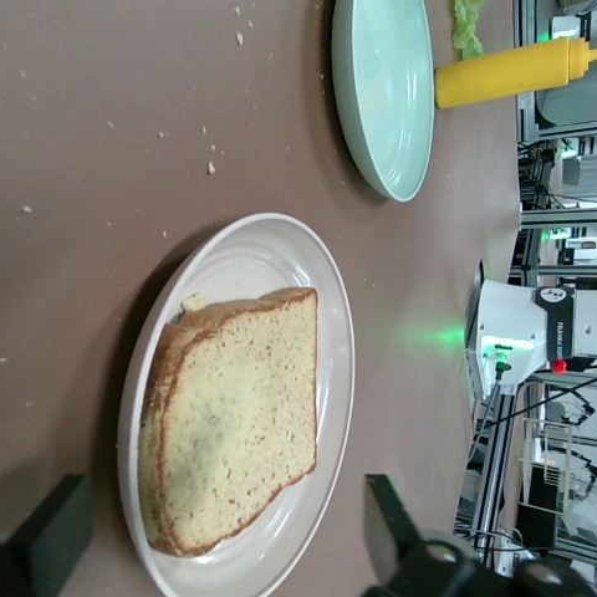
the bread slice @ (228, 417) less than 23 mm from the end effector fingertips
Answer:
No
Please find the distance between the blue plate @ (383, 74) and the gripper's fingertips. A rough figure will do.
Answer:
Distance is 38 cm.
